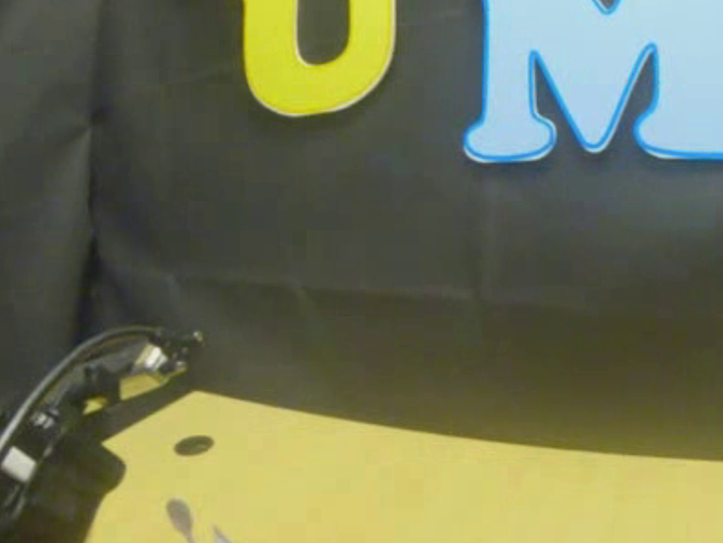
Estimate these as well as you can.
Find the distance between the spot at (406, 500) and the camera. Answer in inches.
Roughly 20.7 inches from the viewpoint.
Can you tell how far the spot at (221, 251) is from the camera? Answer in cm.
About 91.0 centimetres.
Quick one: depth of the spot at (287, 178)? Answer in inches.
Roughly 32.3 inches.
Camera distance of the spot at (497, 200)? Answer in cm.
I'd estimate 64.6 centimetres.
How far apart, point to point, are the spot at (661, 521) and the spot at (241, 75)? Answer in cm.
Approximately 84.9 centimetres.
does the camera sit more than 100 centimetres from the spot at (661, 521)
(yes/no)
No
